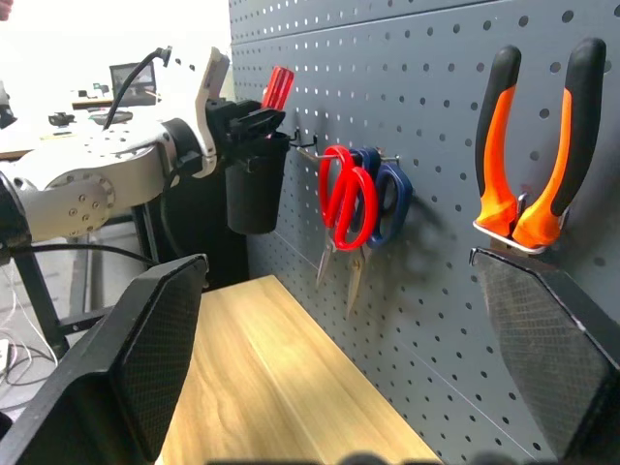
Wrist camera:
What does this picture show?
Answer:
It shows a grey pegboard with scissors and orange-and-black pliers hanging on it, with a robot arm beside a black container and your gripper's fingers in the foreground.
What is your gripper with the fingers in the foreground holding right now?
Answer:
Nothing that can be seen.
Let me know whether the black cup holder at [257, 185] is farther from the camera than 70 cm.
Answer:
No
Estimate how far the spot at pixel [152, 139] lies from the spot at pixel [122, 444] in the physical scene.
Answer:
28.2 cm
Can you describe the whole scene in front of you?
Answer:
A grey pegboard runs along the right, holding red-handled and blue-handled scissors, orange-and-black pliers and a black container with something red in it. Below it is a light wooden surface, and a white robot arm reaches in from the left. Your two dark gripper fingers are in the foreground, with desks and cables in the background.
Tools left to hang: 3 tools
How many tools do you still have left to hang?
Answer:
3 tools
